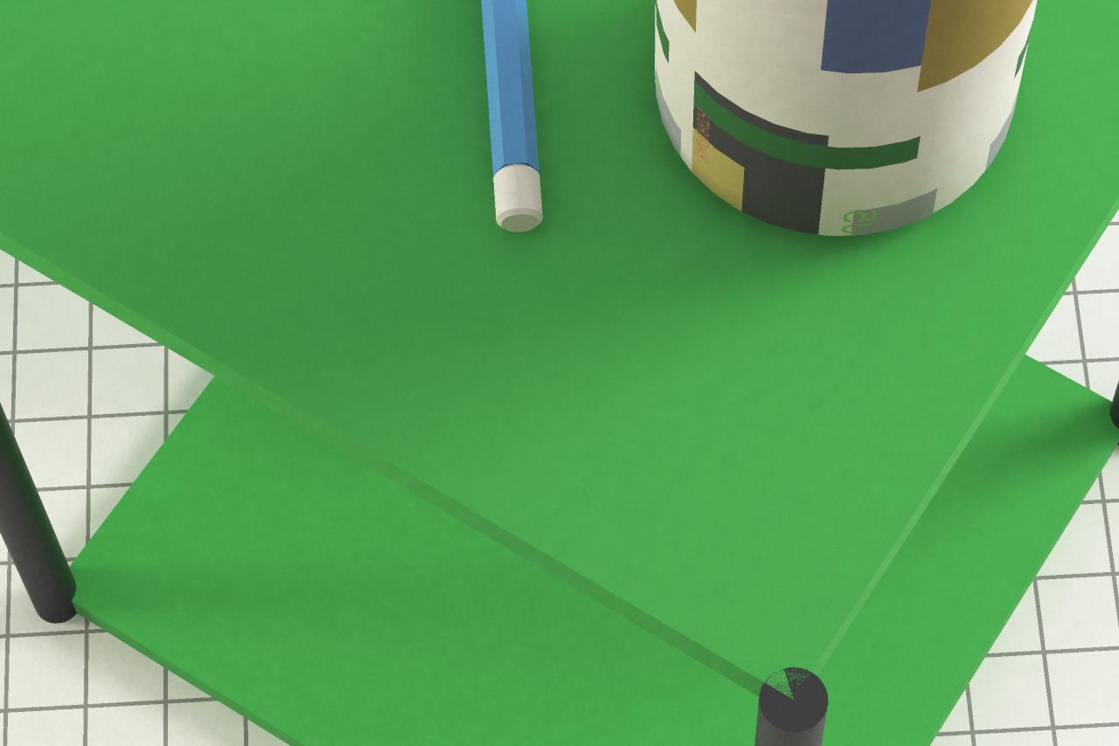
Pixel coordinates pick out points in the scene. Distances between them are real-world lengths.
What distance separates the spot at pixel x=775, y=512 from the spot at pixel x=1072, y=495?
305 mm
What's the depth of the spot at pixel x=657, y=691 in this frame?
937 mm
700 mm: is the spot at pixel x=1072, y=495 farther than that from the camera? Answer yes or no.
Yes
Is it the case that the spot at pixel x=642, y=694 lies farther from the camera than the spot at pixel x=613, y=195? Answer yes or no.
Yes
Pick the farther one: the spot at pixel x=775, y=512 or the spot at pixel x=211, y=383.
The spot at pixel x=211, y=383
